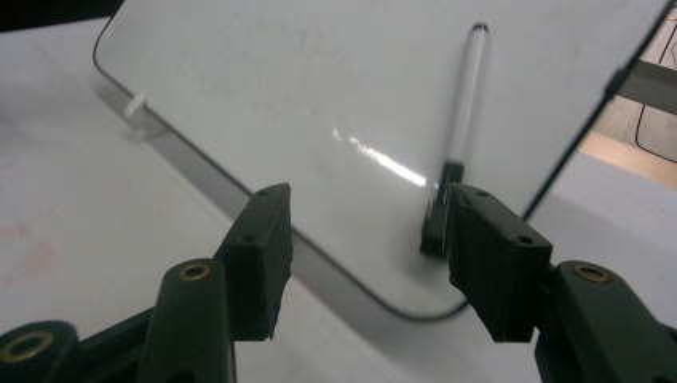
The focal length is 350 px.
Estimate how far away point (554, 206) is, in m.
0.276
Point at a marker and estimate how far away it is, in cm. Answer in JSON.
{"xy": [433, 230], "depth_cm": 16.7}
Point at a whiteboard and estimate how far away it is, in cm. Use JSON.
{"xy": [302, 86], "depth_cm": 22.3}
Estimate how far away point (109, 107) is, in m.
0.329
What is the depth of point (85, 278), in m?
0.199
